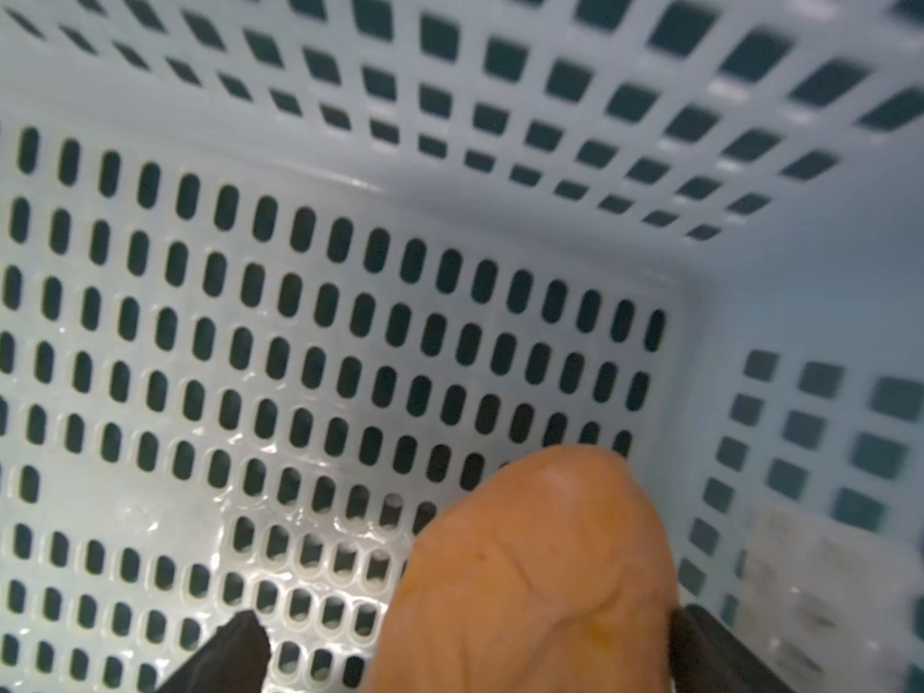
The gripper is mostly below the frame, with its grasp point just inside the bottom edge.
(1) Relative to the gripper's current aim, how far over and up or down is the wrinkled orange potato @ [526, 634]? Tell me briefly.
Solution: 1.2 centimetres to the right and 1.2 centimetres up.
